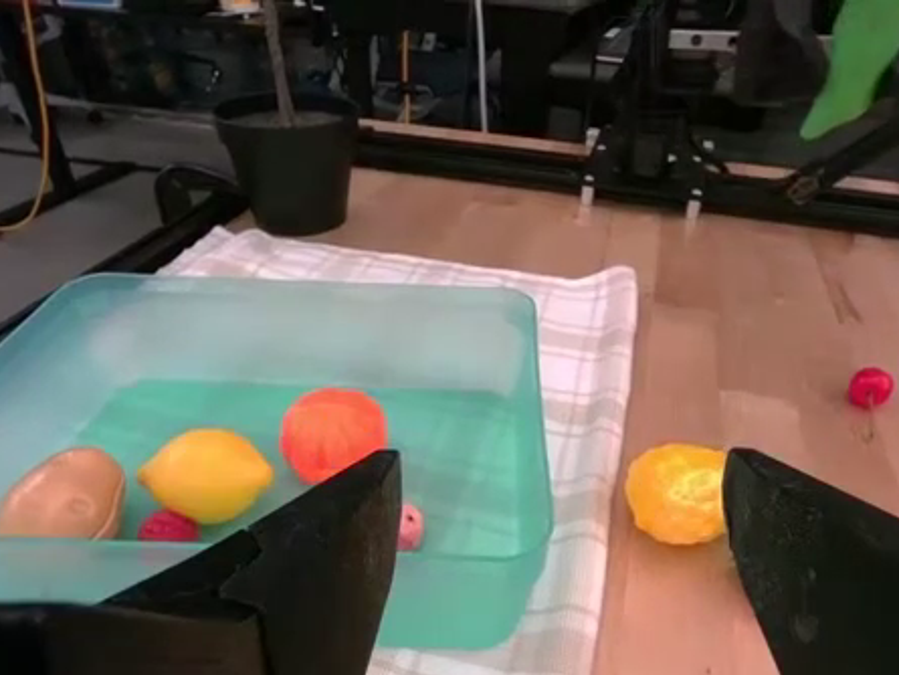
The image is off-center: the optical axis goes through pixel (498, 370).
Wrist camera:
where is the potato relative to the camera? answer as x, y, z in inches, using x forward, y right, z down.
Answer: (10.3, -6.9, 2.0)
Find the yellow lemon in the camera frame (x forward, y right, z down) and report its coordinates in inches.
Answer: (11.1, -4.9, 1.8)
